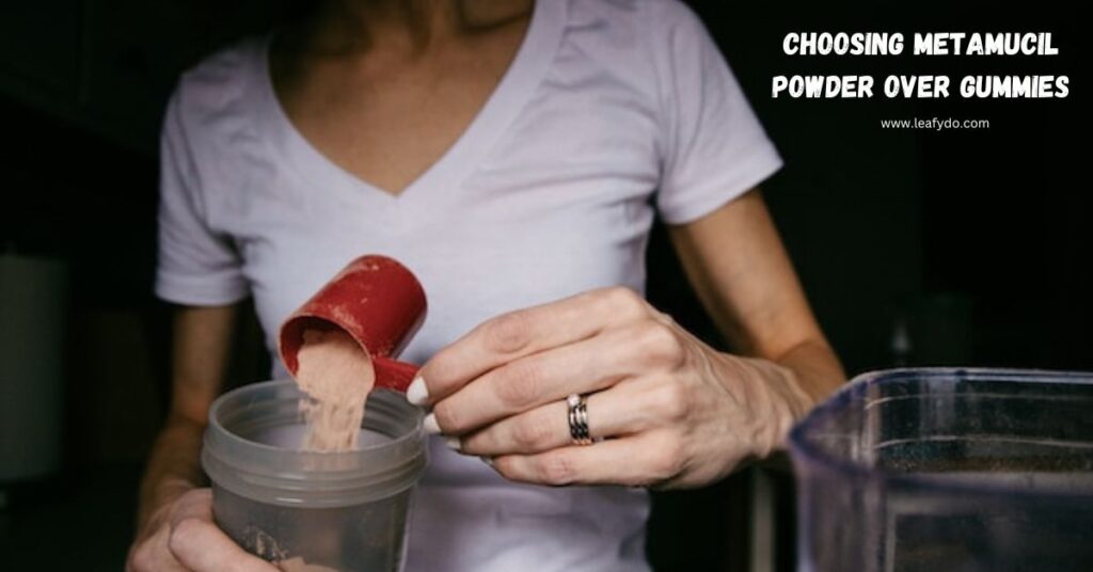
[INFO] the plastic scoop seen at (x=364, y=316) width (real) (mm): 53
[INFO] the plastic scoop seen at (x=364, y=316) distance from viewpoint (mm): 564
